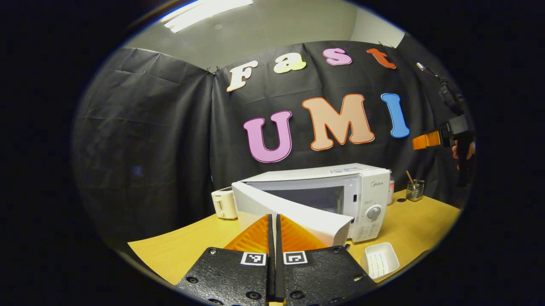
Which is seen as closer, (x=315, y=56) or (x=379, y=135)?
(x=379, y=135)

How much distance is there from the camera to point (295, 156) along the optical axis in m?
0.654

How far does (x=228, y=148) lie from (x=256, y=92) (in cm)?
45.4

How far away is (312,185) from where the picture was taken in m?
0.287

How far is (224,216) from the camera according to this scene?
54.9 cm

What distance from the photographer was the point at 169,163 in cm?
58.1

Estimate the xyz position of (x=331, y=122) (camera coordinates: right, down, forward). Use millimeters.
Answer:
(281, -174, 579)

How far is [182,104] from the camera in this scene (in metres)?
0.693

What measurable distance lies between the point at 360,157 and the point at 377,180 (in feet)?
1.258

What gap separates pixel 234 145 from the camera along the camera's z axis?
83.2 cm

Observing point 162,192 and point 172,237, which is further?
point 162,192

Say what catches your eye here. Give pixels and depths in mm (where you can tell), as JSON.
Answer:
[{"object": "cream toaster", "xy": [224, 203], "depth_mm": 554}, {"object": "small white tray", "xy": [380, 259]}]

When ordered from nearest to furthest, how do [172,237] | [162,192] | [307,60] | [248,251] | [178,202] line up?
[248,251], [172,237], [162,192], [178,202], [307,60]

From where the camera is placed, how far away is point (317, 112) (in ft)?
1.958

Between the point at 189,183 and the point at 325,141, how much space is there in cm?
78.2

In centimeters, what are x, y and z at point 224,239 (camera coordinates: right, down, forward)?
(-16.1, 32.6, 36.0)

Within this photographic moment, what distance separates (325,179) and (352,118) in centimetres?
45.9

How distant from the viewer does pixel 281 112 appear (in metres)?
0.677
